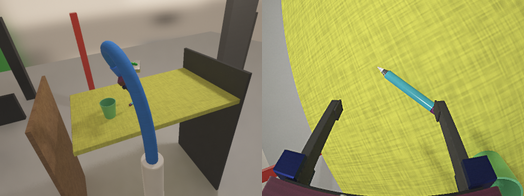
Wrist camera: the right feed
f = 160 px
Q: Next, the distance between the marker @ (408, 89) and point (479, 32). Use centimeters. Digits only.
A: 14
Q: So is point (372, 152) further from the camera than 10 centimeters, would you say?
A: Yes.
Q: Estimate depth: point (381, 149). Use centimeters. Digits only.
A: 31
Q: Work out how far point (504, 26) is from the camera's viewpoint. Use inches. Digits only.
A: 7
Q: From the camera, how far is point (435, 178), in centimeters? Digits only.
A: 28
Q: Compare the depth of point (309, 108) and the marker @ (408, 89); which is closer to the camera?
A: marker @ (408, 89)
